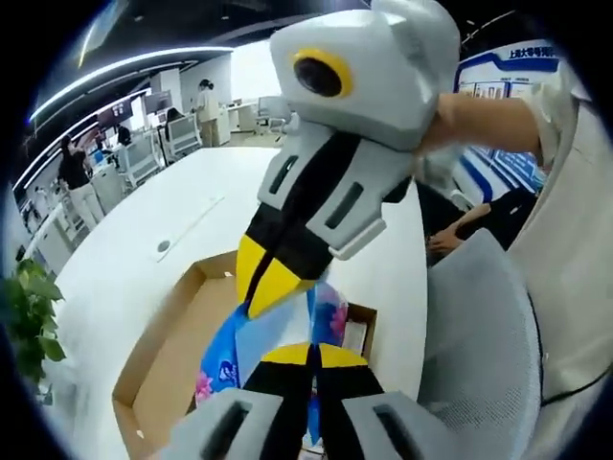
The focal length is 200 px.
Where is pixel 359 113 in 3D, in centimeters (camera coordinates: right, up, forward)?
(1.9, 6.0, 7.3)

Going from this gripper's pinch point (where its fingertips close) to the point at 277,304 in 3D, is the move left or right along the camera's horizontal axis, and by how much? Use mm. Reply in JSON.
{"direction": "left", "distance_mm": 20}

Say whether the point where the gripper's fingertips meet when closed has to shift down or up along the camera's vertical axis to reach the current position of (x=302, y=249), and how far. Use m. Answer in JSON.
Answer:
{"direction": "up", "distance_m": 0.050}

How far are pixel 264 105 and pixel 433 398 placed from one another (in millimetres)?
4691

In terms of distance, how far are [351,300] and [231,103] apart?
5.066m

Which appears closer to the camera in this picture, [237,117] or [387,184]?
[387,184]

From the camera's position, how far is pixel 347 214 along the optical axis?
0.101 metres

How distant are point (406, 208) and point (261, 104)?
431.3 cm

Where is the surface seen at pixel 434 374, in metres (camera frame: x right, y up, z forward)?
(0.201, -0.212, 0.250)

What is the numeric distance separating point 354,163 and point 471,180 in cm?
275.6

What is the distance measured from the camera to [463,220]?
2.439 ft

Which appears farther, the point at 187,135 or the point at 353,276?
the point at 187,135

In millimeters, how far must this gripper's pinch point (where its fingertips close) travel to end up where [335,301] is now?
24

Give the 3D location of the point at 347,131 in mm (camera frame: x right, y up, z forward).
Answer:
(17, 64, 96)

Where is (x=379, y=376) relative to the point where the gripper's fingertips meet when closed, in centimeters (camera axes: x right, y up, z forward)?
(9.4, -13.2, 11.5)

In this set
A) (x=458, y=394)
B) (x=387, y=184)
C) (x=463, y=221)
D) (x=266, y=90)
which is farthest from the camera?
(x=266, y=90)

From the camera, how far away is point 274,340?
0.113 metres

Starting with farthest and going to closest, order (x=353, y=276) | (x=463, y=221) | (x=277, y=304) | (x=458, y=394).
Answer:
1. (x=463, y=221)
2. (x=353, y=276)
3. (x=458, y=394)
4. (x=277, y=304)

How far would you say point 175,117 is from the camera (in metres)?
1.891

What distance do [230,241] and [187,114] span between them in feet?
9.653

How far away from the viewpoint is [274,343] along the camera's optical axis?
0.112 m

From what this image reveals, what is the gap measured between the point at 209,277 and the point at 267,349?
261 mm

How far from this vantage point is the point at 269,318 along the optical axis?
0.392ft

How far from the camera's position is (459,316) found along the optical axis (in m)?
0.278

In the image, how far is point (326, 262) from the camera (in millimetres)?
102

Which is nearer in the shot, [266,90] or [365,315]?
[365,315]

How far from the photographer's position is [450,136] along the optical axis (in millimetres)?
100
